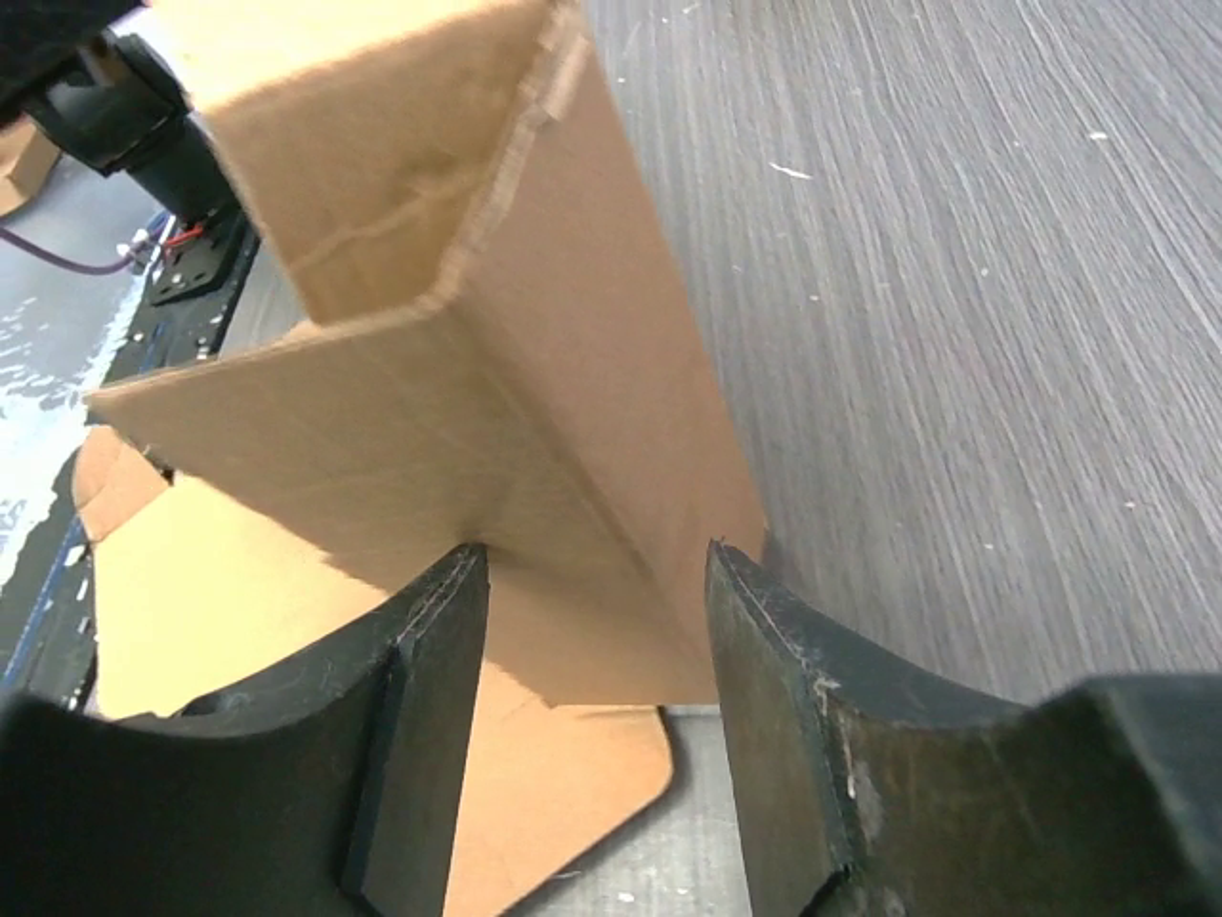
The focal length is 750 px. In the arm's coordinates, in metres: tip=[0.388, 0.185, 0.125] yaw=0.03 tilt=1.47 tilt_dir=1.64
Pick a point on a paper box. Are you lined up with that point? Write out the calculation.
Paper box: pixel (210, 593)
Going straight down, the gripper lands at: (589, 556)
Error right in the picture: about -0.252 m
Error up in the picture: about 0.086 m (measured in the arm's xy plane; from this camera angle, the point appears below the landing spot)
Picture right, in the arm's axes = (cos(yaw), sin(yaw)) = (cos(0.03), sin(0.03)) = (1.000, 0.030)
Picture up, in the arm's axes = (-sin(yaw), cos(yaw)) = (-0.030, 1.000)
Move = error right * picture right + error up * picture up = -0.252 * (1.000, 0.030) + 0.086 * (-0.030, 1.000) = (-0.255, 0.078) m
New position = tip + move = (0.388, 0.185) + (-0.255, 0.078) = (0.133, 0.263) m
Distance to move = sqrt((-0.255)^2 + 0.078^2) = 0.267 m
Lined up (within 0.02 m)? 0.267 >= 0.02, so no
